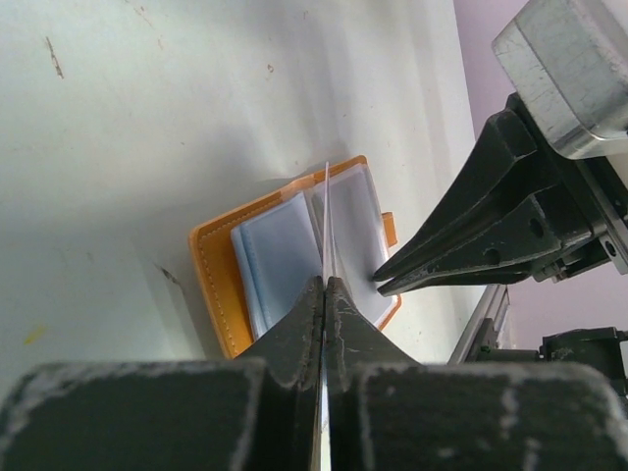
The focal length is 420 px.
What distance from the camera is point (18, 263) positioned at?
10.5 centimetres

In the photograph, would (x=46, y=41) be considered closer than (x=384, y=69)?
Yes

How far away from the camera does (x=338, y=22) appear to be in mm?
275

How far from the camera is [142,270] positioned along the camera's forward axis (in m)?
0.13

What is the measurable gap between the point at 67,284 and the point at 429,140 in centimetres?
38.1

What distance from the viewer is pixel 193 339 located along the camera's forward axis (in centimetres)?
14.8

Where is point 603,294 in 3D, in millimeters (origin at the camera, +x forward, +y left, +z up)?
(661, -470, -96)

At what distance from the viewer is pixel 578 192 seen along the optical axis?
0.466 feet

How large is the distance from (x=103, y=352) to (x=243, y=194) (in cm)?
8.2

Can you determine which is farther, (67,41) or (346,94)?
(346,94)

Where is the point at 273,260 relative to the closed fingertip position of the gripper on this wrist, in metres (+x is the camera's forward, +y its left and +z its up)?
(0.012, 0.019, 0.009)

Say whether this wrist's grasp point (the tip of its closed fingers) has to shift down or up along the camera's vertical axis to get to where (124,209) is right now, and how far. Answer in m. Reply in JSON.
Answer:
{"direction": "up", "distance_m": 0.026}

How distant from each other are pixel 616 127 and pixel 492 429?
95mm

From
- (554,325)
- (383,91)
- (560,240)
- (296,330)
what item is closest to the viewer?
(296,330)

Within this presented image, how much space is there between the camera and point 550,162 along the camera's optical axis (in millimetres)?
149

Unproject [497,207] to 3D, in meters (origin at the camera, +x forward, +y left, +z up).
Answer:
(0.180, -0.080, 0.012)

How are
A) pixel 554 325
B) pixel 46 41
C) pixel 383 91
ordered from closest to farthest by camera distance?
pixel 46 41 < pixel 383 91 < pixel 554 325

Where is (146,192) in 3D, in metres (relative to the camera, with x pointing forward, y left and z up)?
(0.138, 0.054, 0.014)

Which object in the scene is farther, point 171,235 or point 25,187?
point 171,235

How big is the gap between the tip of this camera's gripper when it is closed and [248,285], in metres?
0.03

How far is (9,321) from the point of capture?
0.336 ft

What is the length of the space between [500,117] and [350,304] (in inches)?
3.89

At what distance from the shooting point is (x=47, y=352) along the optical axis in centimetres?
10.8

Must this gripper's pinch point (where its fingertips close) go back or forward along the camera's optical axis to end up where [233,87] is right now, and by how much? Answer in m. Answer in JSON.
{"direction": "forward", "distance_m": 0.031}

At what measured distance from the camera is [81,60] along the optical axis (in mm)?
125

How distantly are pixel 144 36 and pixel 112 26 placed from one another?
0.039ft

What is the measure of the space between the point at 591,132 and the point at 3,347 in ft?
0.49
